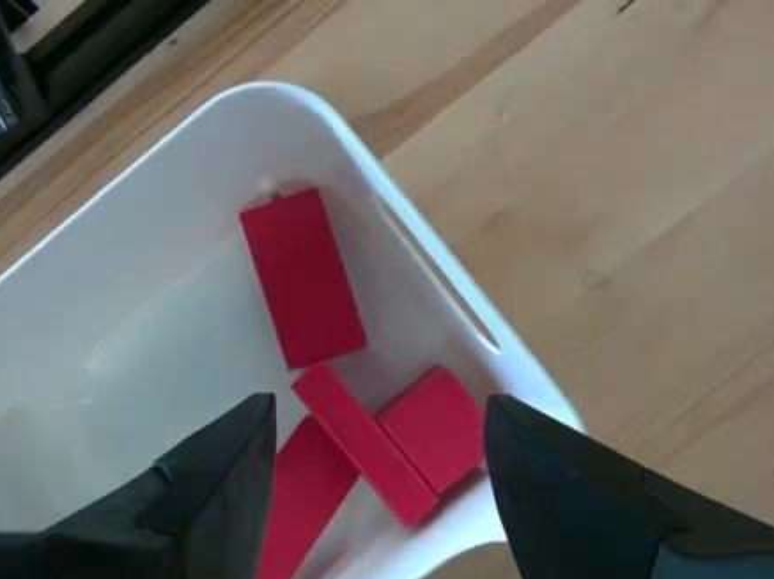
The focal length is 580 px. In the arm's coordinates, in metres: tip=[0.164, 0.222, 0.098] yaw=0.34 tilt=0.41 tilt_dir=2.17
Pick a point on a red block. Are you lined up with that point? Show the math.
Red block: pixel (287, 229)
Going straight down, the gripper lands at: (396, 388)
Error right in the picture ~ -0.039 m
Error up in the picture ~ 0.058 m
Picture right, in the arm's axes = (cos(yaw), sin(yaw)) = (cos(0.34), sin(0.34)) = (0.943, 0.333)
Picture up, in the arm's axes = (-sin(yaw), cos(yaw)) = (-0.333, 0.943)
Move = error right * picture right + error up * picture up = -0.039 * (0.943, 0.333) + 0.058 * (-0.333, 0.943) = (-0.056, 0.042) m
New position = tip + move = (0.164, 0.222) + (-0.056, 0.042) = (0.108, 0.264) m
Length of the move = sqrt((-0.056)**2 + 0.042**2) = 0.070 m
Lined up (within 0.02 m)? 0.070 >= 0.02, so no
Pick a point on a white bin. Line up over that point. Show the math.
White bin: pixel (110, 346)
Going straight down, the gripper lands at: (396, 388)
Error right in the picture ~ -0.113 m
Error up in the picture ~ 0.016 m
Picture right, in the arm's axes = (cos(yaw), sin(yaw)) = (cos(0.34), sin(0.34)) = (0.943, 0.333)
Picture up, in the arm's axes = (-sin(yaw), cos(yaw)) = (-0.333, 0.943)
Move = error right * picture right + error up * picture up = -0.113 * (0.943, 0.333) + 0.016 * (-0.333, 0.943) = (-0.112, -0.023) m
New position = tip + move = (0.164, 0.222) + (-0.112, -0.023) = (0.052, 0.199) m
Length of the move = sqrt((-0.112)**2 + (-0.023)**2) = 0.114 m
Lined up already (within 0.02 m)? 0.114 >= 0.02, so no
